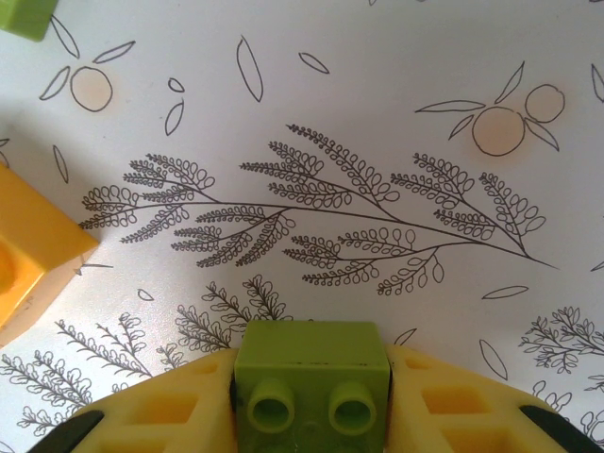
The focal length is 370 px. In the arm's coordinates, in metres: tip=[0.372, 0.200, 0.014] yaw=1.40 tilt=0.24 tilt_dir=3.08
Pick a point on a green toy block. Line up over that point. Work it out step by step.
Green toy block: pixel (313, 379)
Going straight down, the gripper lands at: (309, 366)
Gap right in the picture ≈ 0.001 m
Gap up in the picture ≈ 0.008 m (measured in the arm's xy plane; from this camera angle, the point appears below the landing spot)
Picture right, in the arm's axes = (cos(yaw), sin(yaw)) = (cos(1.40), sin(1.40)) = (0.170, 0.985)
Picture up, in the arm's axes = (-sin(yaw), cos(yaw)) = (-0.985, 0.170)
Move = gap right × picture right + gap up × picture up = 0.001 × (0.170, 0.985) + 0.008 × (-0.985, 0.170) = (-0.008, 0.002) m
Goal = tip + move = (0.372, 0.200) + (-0.008, 0.002) = (0.364, 0.202) m
Length of the move = √((-0.008)² + 0.002²) = 0.008 m
Already lined up (within 0.02 m)? 0.008 < 0.02, so yes
